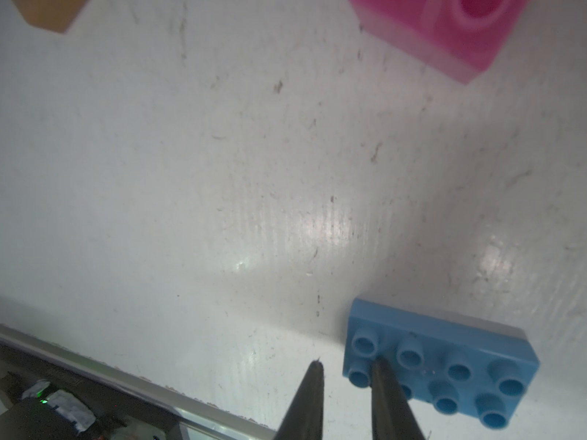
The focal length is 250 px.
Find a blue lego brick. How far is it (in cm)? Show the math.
Position in the image: (466, 369)
Opposite edges: (428, 402), (449, 321)
Apparent span = sqrt((449 - 428)^2 + (402 - 321)^2) = 84 px
Actual span ≈ 3.0 cm
Depth = focal length * actual span / apparent span = 250 * 3.0 / 84 = 8.9 cm
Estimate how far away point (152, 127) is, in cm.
9.2
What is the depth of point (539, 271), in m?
0.07
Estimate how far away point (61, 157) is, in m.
0.11
